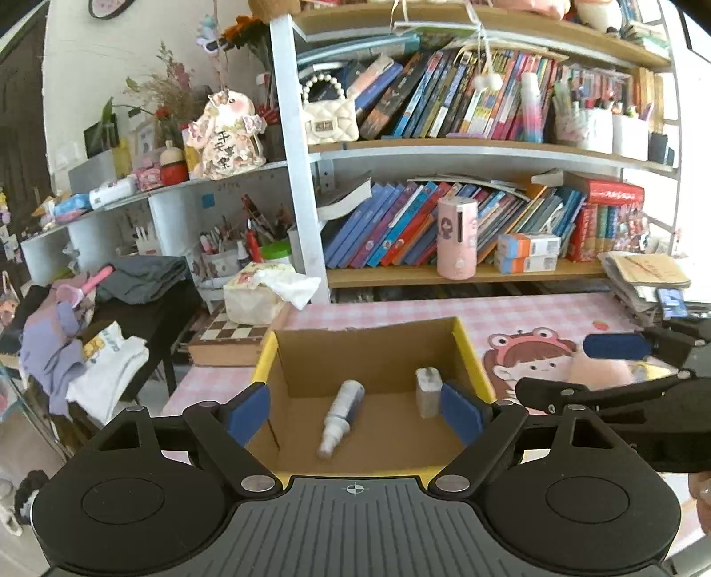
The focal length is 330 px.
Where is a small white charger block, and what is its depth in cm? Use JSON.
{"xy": [428, 392], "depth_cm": 38.8}
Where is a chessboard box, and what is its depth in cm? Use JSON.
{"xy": [227, 342], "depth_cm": 53.0}
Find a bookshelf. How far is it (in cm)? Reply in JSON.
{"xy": [400, 277], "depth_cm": 72.2}
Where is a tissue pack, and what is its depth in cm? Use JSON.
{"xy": [262, 293], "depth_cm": 52.5}
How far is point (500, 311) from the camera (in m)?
0.627
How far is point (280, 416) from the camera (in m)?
0.403
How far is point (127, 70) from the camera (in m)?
0.679
